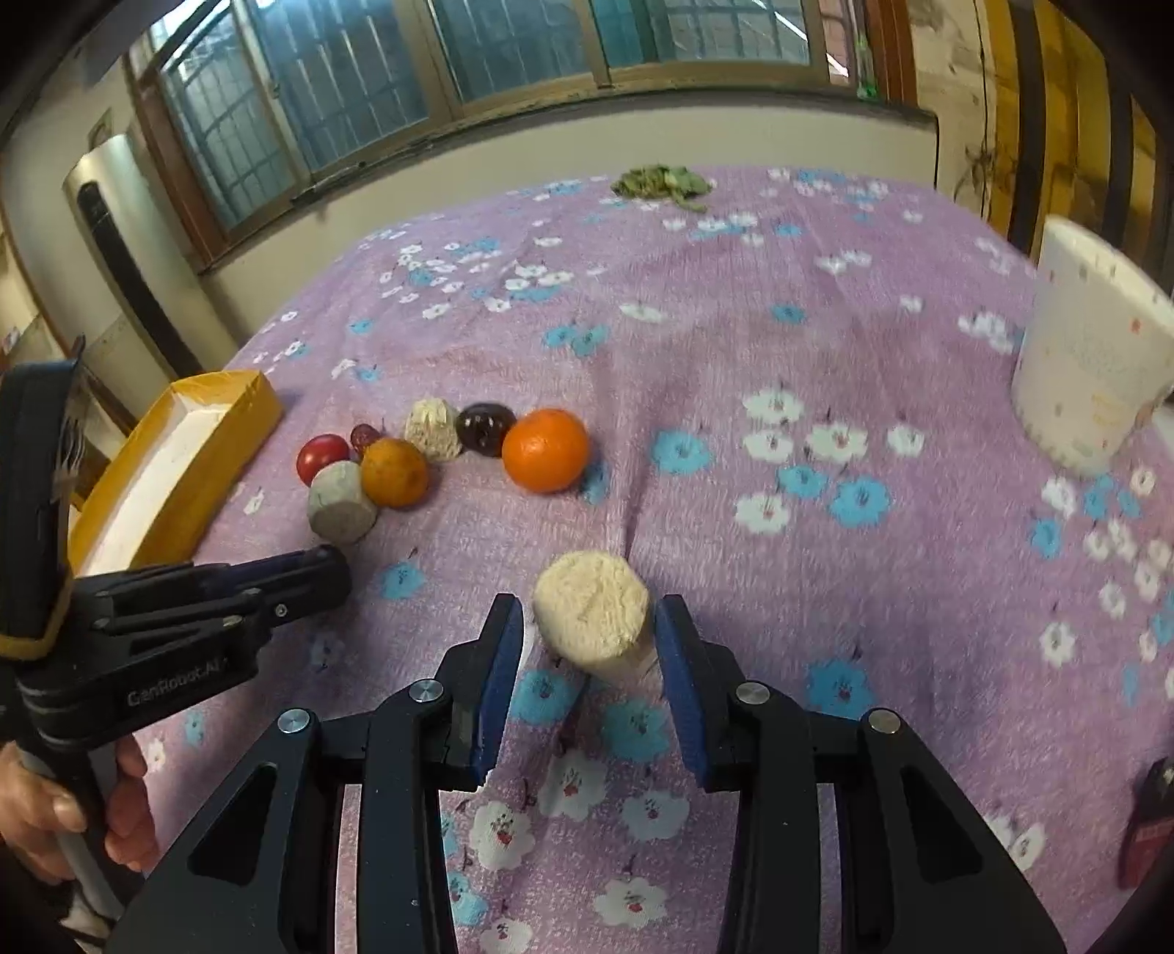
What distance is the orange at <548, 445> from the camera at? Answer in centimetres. Maybe 16.6 centimetres.
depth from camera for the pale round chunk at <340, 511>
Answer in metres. The depth is 0.176 metres.
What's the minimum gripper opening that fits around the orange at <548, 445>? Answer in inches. Looks like 1.3 inches.
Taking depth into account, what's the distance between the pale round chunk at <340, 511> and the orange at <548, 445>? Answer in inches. Just about 3.8 inches.
